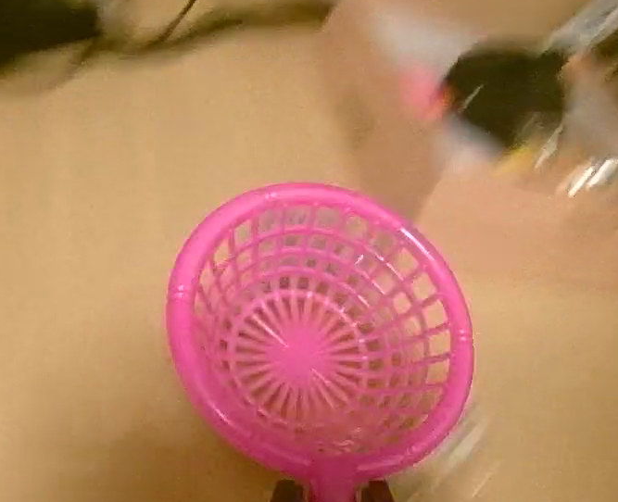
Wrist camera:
How far into the scene is pixel (590,151), counting from the camera?
=> 18.3 inches.
What's the distance to pixel (504,52) from the camera position?
=> 16.8 inches.
What's the depth to pixel (236,22)?
=> 18.7 inches.
Pixel (418,258) or pixel (536,158), which one's closer?
=> Pixel (418,258).
Please determine whether pixel (581,254) is closer to the camera than pixel (91,451). Yes or no?
=> No.
Measure the straight-line distance from pixel (236,22) to pixel (536,158).
=> 8.9 inches.
